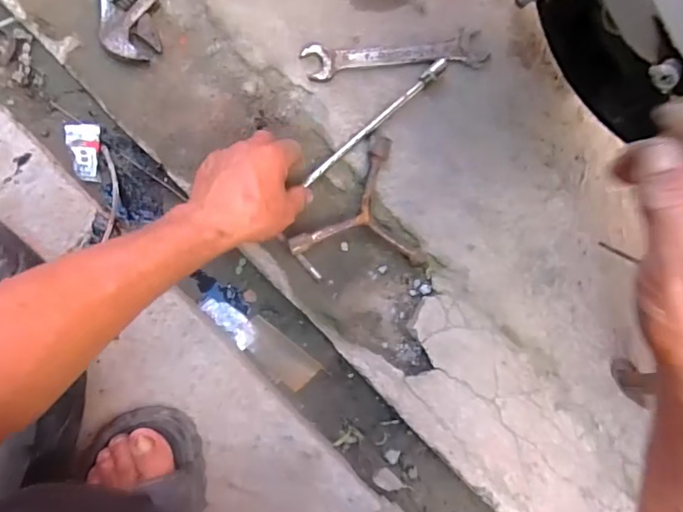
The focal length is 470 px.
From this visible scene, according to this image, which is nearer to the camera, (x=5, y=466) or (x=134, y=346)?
(x=5, y=466)

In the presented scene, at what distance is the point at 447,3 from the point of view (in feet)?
1.788

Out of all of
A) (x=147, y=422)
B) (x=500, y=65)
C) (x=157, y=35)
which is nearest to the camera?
(x=147, y=422)

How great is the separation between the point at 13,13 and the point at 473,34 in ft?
1.637

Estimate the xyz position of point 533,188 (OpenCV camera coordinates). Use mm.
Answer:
(230, -81, 563)

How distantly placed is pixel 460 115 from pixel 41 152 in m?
0.453

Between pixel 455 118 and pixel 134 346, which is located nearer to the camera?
pixel 134 346

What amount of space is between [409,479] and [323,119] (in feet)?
1.419

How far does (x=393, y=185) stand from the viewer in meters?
0.527

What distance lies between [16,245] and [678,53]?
1.709 feet

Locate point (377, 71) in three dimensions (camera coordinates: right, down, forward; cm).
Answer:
(4.0, -20.5, 52.2)

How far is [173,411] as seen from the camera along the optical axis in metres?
0.475

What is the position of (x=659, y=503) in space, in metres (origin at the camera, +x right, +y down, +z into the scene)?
(0.179, 0.139, 0.265)

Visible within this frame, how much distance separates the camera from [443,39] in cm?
54.2

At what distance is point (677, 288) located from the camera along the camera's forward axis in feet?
0.708

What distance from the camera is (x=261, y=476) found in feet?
1.632

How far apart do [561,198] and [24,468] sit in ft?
1.984

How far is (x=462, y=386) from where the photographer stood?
52.7 cm

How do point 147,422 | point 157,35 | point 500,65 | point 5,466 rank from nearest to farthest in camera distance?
point 5,466
point 147,422
point 157,35
point 500,65

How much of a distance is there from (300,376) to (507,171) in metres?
0.345

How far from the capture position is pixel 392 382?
1.671 ft

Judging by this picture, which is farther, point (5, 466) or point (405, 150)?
point (405, 150)

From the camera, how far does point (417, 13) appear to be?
0.541 meters
